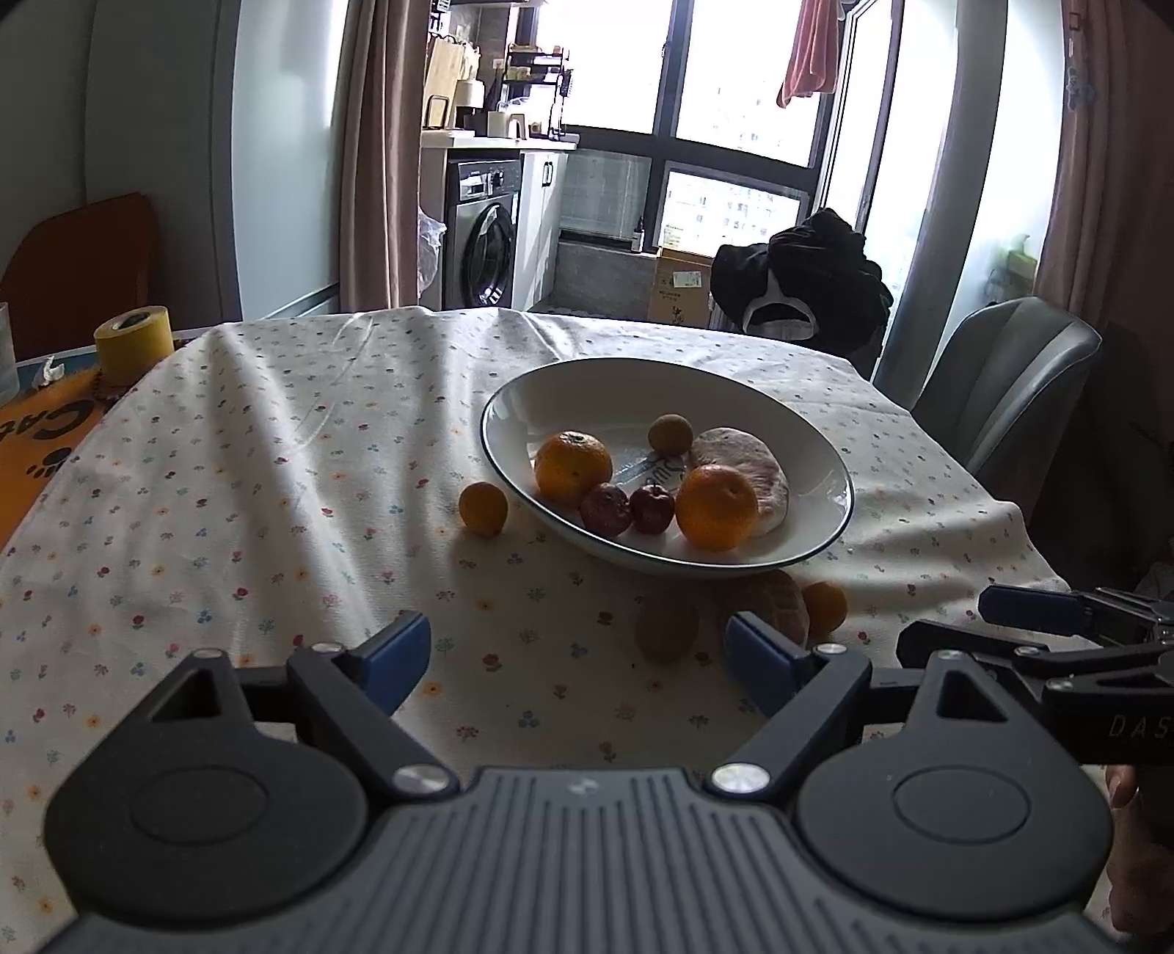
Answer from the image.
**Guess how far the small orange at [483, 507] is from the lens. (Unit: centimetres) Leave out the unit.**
26.5

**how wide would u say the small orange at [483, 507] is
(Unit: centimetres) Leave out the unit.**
2.5

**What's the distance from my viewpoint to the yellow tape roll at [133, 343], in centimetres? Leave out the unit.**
34.9

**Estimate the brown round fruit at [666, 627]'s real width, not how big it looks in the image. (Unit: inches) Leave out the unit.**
1.1

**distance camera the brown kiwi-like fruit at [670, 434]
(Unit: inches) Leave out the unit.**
13.1

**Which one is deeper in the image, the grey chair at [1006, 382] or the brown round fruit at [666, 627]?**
grey chair

